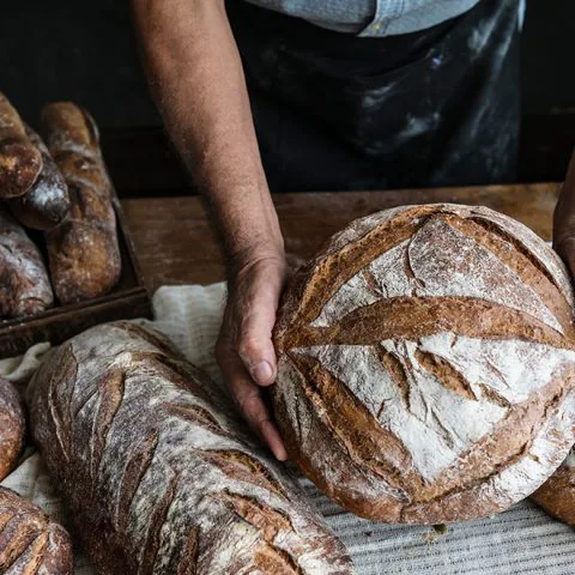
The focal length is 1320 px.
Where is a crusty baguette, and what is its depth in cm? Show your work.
Pixel: (88, 207)
Edge pixels: (68, 102), (90, 298)
Apparent size = √((90 - 68)² + (298 - 102)²) = 197 px
Real size ≈ 25.0 cm
Depth = focal length × real size / apparent size = 1320 × 25.0 / 197 = 167.5 cm
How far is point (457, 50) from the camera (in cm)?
183.5
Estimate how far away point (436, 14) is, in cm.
172.0
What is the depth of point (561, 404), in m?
1.288
